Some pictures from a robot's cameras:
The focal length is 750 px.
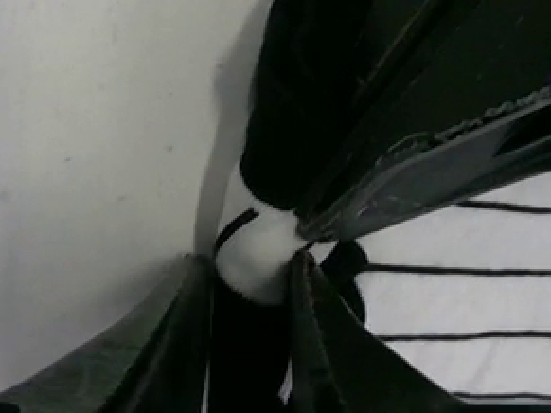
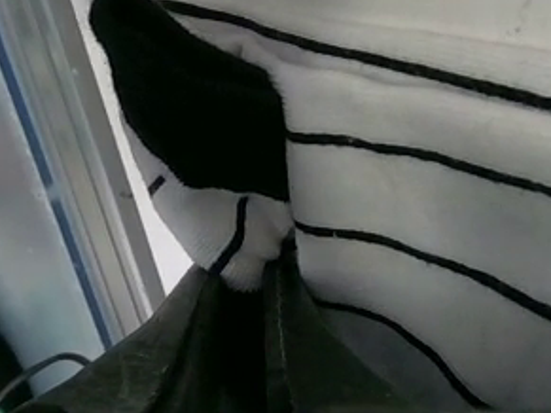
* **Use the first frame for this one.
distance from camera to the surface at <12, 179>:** 13 cm
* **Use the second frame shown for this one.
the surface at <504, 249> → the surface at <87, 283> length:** 24 cm
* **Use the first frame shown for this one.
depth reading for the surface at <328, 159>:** 13 cm
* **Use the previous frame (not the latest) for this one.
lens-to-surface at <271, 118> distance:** 13 cm
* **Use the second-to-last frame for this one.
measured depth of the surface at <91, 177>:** 14 cm
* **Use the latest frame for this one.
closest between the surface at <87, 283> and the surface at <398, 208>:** the surface at <398, 208>
